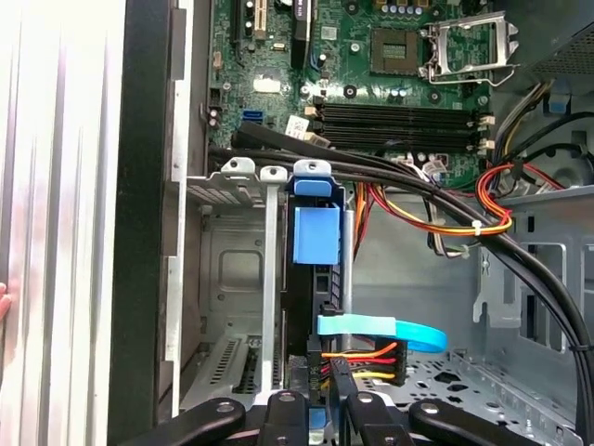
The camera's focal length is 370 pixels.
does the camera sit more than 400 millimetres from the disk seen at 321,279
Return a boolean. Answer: false
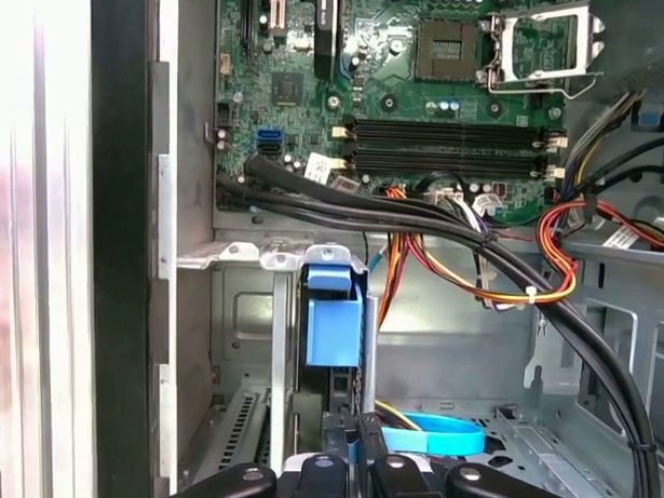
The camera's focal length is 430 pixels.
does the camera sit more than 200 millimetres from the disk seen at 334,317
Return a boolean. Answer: false
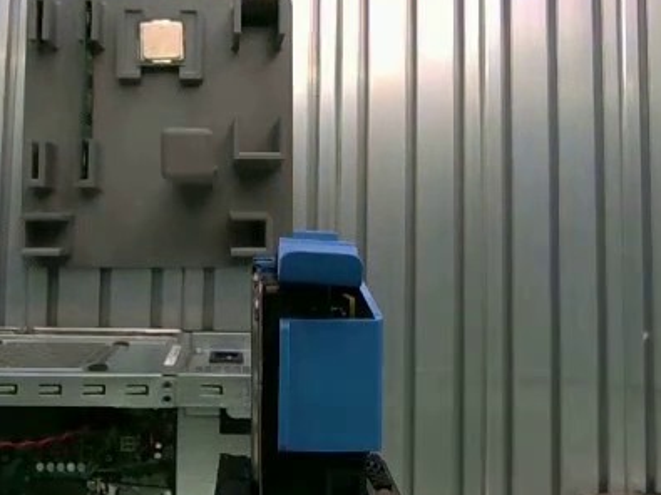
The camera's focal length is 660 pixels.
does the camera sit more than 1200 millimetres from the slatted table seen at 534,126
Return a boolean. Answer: false
